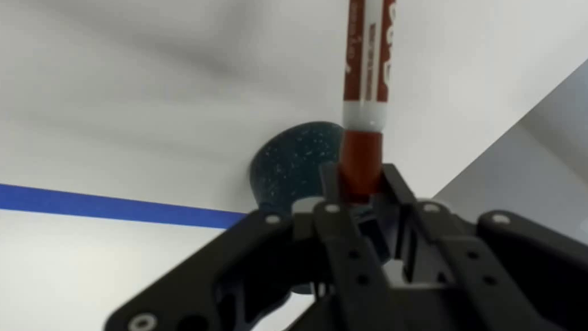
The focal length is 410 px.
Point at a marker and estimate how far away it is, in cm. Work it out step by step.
Pixel: (368, 33)
Edge pixels: (346, 65), (390, 68)
Size in pixels = √((390 - 346)² + (68 - 65)²) = 44 px
Physical size ≈ 1.6 cm
Distance = focal length · physical size / size in pixels = 410 · 1.6 / 44 = 14.9 cm
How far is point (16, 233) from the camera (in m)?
0.286
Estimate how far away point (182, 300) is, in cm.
8.9
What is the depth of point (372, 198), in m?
0.160
